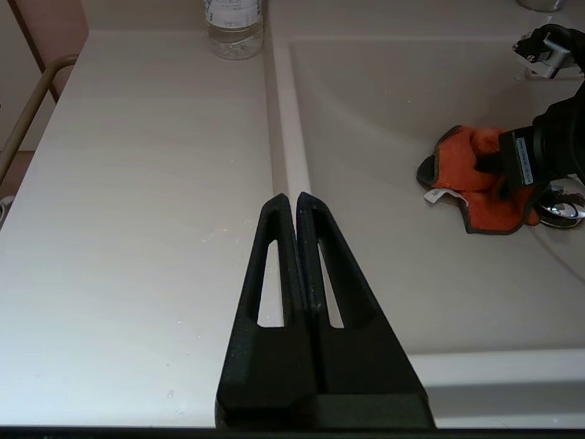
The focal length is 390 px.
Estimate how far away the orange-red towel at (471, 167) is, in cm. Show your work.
True size: about 12.0 cm
Opposite edges: (442, 137), (525, 223)
Apparent size = sqrt((525 - 442)^2 + (223 - 137)^2) = 120 px
Depth = focal length * true size / apparent size = 390 * 12.0 / 120 = 39.0 cm
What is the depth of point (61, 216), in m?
0.31
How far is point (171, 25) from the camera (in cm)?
50.2
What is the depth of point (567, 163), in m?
0.31
